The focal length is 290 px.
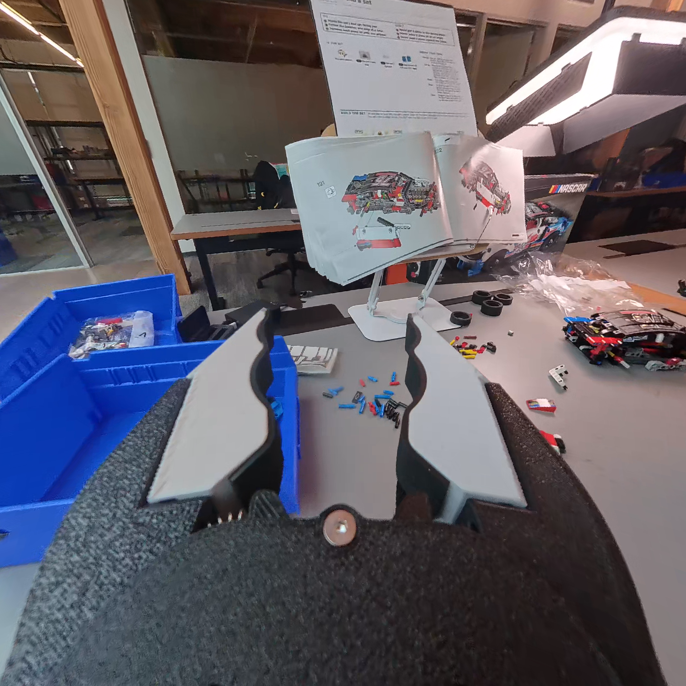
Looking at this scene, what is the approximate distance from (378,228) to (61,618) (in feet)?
1.62

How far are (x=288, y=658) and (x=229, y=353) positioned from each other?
82 millimetres

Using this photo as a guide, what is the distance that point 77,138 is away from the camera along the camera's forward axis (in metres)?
2.89

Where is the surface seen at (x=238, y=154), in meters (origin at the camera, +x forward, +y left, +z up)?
(3.214, 1.163, 2.109)

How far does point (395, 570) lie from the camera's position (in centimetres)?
4.7

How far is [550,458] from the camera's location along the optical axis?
0.07 m

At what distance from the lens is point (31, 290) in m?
2.70

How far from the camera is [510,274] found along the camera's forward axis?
819 mm

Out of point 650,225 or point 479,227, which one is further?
point 650,225

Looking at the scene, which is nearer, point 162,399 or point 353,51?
point 162,399

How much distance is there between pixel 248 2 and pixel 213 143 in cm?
121.1

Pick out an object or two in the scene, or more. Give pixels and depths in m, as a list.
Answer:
- parts bag [111, 332]: 0.539 m
- sticker sheet [312, 358]: 0.510 m
- grey table [345, 456]: 0.352 m
- white stand [383, 327]: 0.611 m

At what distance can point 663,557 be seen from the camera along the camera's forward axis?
25.8 centimetres

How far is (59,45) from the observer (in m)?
2.54

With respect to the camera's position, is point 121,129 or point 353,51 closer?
point 353,51

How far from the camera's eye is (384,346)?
21.96 inches

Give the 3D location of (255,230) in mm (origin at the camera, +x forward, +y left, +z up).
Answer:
(1683, 513, 655)

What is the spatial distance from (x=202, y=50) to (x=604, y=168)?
385.8cm
